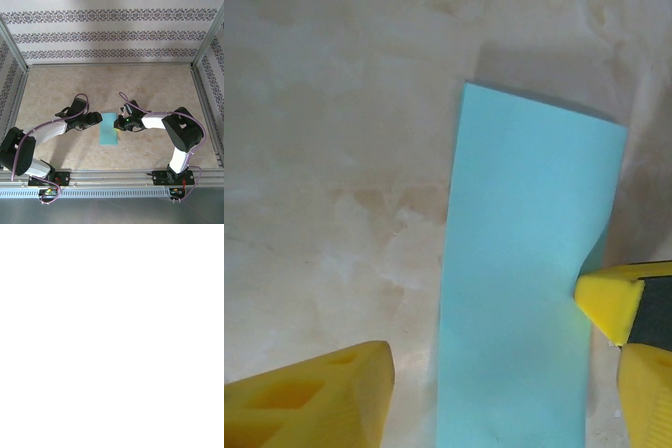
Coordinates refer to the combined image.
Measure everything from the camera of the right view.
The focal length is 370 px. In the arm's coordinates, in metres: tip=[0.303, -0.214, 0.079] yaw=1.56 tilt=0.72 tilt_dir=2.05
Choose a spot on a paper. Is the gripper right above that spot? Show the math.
Paper: pixel (522, 281)
Where the gripper would land: (406, 295)
Offset right in the image ≈ 0.058 m
Offset up in the image ≈ -0.003 m
Image right, in the arm's axes = (cos(yaw), sin(yaw)) = (cos(1.56), sin(1.56)) = (0.011, 1.000)
Image up, in the arm's axes = (-sin(yaw), cos(yaw)) = (-1.000, 0.011)
Move = offset right × image right + offset up × image up = 0.058 × (0.011, 1.000) + (-0.003) × (-1.000, 0.011) = (0.004, 0.058) m
New position = tip + move = (0.303, -0.214) + (0.004, 0.058) = (0.307, -0.156) m
Length of the move = √(0.004² + 0.058²) = 0.058 m
Lined up (within 0.02 m)? 0.058 ≥ 0.02, so no
